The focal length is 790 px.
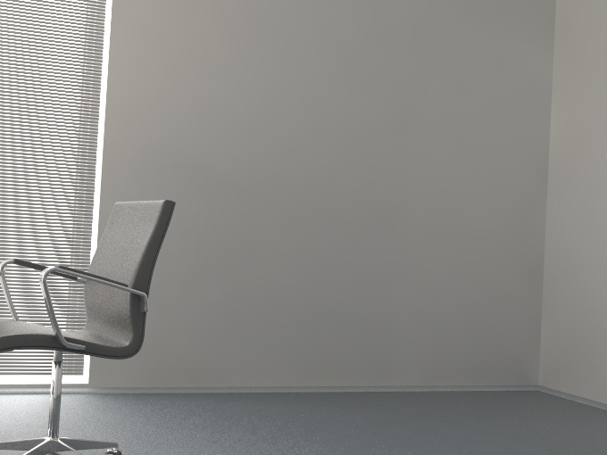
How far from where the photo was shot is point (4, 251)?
4346 mm

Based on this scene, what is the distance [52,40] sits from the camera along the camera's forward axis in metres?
4.45

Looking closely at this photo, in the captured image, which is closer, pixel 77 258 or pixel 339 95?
pixel 77 258

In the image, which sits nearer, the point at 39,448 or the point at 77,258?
the point at 39,448

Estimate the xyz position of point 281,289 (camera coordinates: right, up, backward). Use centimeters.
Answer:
(-14, -38, -491)

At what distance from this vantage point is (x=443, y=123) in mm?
5349

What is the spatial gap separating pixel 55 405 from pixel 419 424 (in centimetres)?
204

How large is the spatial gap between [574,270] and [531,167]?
777 mm

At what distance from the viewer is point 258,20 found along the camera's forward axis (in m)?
4.85

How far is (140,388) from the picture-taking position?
14.9 feet

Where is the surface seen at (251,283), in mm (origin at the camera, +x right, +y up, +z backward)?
(-320, -341, -4829)

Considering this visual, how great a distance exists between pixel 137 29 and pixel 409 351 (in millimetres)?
2662

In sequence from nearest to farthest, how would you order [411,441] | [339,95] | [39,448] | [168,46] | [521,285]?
[39,448], [411,441], [168,46], [339,95], [521,285]

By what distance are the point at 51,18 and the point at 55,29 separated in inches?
2.7

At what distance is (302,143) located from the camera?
16.3 ft

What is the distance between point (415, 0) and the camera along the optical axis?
5272 mm

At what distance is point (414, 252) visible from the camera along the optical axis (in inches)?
207

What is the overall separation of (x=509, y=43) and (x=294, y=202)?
1949mm

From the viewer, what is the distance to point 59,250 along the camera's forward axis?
14.6ft

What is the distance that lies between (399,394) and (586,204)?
1.75 meters

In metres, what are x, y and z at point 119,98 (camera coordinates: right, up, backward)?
(-1.07, 0.75, -4.53)

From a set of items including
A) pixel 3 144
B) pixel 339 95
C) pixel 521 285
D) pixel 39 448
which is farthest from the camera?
pixel 521 285

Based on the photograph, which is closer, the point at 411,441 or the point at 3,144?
the point at 411,441
